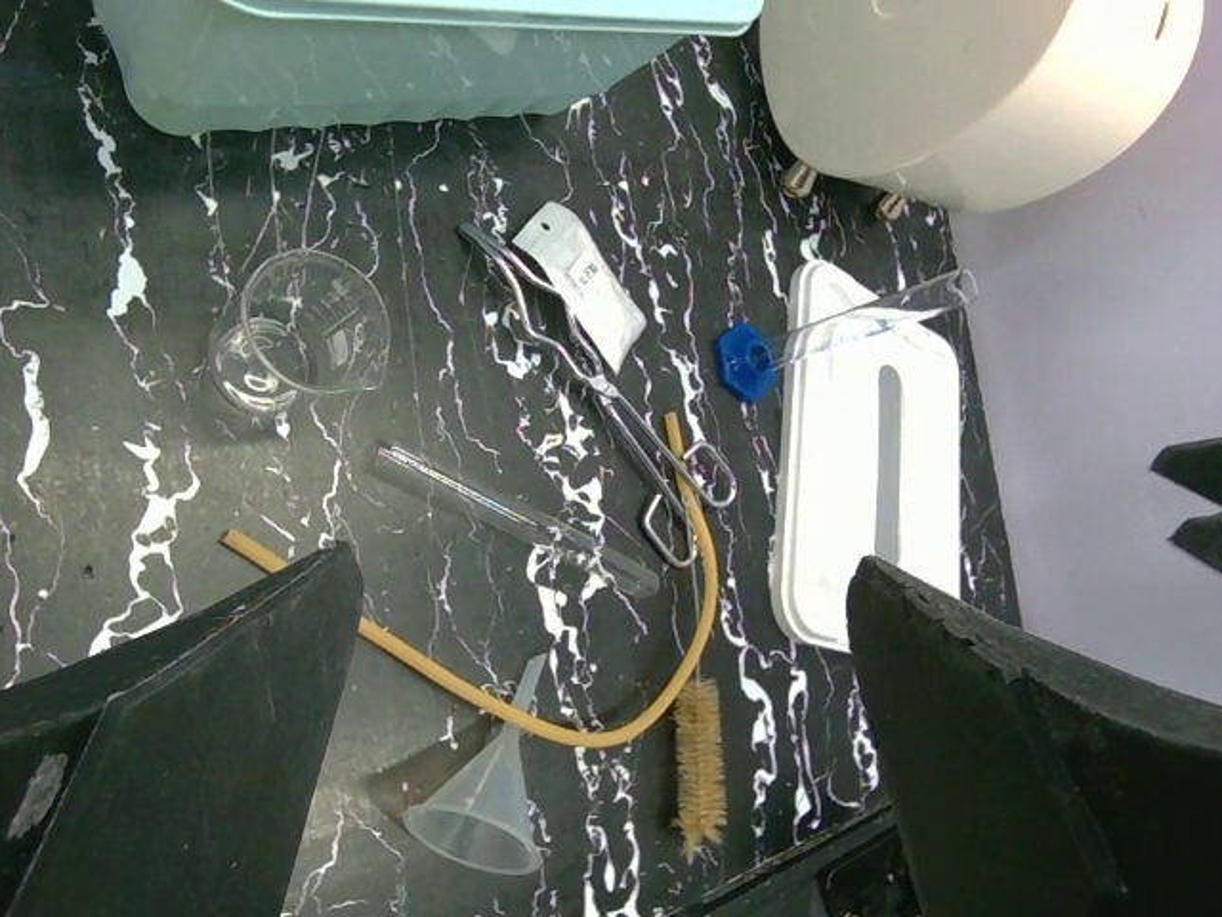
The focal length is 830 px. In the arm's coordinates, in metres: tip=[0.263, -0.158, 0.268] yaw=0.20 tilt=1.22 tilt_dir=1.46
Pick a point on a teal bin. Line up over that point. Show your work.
Teal bin: at (239, 65)
Going straight down, the gripper lands at: (211, 616)
Error right in the picture ≈ -0.033 m (measured parallel to the ground, though from here the point appears right of the landing spot)
Error up in the picture ≈ 0.194 m
Picture right, in the arm's axes = (cos(yaw), sin(yaw)) = (cos(0.20), sin(0.20)) = (0.980, 0.199)
Picture up, in the arm's axes = (-sin(yaw), cos(yaw)) = (-0.199, 0.980)
Move = error right × picture right + error up × picture up = -0.033 × (0.980, 0.199) + 0.194 × (-0.199, 0.980) = (-0.071, 0.184) m
Target = tip + move = (0.263, -0.158) + (-0.071, 0.184) = (0.192, 0.026) m
Distance to move = √((-0.071)² + 0.184²) = 0.197 m
Lined up to begin with (within 0.02 m)? 0.197 ≥ 0.02, so no
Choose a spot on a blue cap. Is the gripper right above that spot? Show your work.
Blue cap: at (745, 358)
Going straight down, the gripper lands at: (211, 616)
Error right in the picture ≈ 0.311 m
Error up in the picture ≈ 0.182 m
Picture right, in the arm's axes = (cos(yaw), sin(yaw)) = (cos(0.20), sin(0.20)) = (0.980, 0.199)
Picture up, in the arm's axes = (-sin(yaw), cos(yaw)) = (-0.199, 0.980)
Move = error right × picture right + error up × picture up = 0.311 × (0.980, 0.199) + 0.182 × (-0.199, 0.980) = (0.269, 0.240) m
Target = tip + move = (0.263, -0.158) + (0.269, 0.240) = (0.532, 0.082) m
Distance to move = √(0.269² + 0.240²) = 0.361 m
Lined up (within 0.02 m)? 0.361 ≥ 0.02, so no
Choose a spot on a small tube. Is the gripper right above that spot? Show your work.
Small tube: at (401, 469)
Going straight down, the gripper lands at: (211, 616)
Error right in the picture ≈ 0.079 m
Error up in the picture ≈ 0.074 m
Picture right, in the arm's axes = (cos(yaw), sin(yaw)) = (cos(0.20), sin(0.20)) = (0.980, 0.199)
Picture up, in the arm's axes = (-sin(yaw), cos(yaw)) = (-0.199, 0.980)
Move = error right × picture right + error up × picture up = 0.079 × (0.980, 0.199) + 0.074 × (-0.199, 0.980) = (0.063, 0.088) m
Target = tip + move = (0.263, -0.158) + (0.063, 0.088) = (0.326, -0.070) m
Distance to move = √(0.063² + 0.088²) = 0.108 m
Lined up (within 0.02 m)? 0.108 ≥ 0.02, so no
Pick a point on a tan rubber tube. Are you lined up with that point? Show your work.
Tan rubber tube: at (560, 734)
Going straight down, the gripper lands at: (211, 616)
Error right in the picture ≈ 0.161 m
Error up in the picture ≈ -0.052 m
Picture right, in the arm's axes = (cos(yaw), sin(yaw)) = (cos(0.20), sin(0.20)) = (0.980, 0.199)
Picture up, in the arm's axes = (-sin(yaw), cos(yaw)) = (-0.199, 0.980)
Move = error right × picture right + error up × picture up = 0.161 × (0.980, 0.199) + (-0.052) × (-0.199, 0.980) = (0.168, -0.019) m
Target = tip + move = (0.263, -0.158) + (0.168, -0.019) = (0.431, -0.177) m
Distance to move = √(0.168² + (-0.019)²) = 0.169 m
Lined up (within 0.02 m)? 0.169 ≥ 0.02, so no
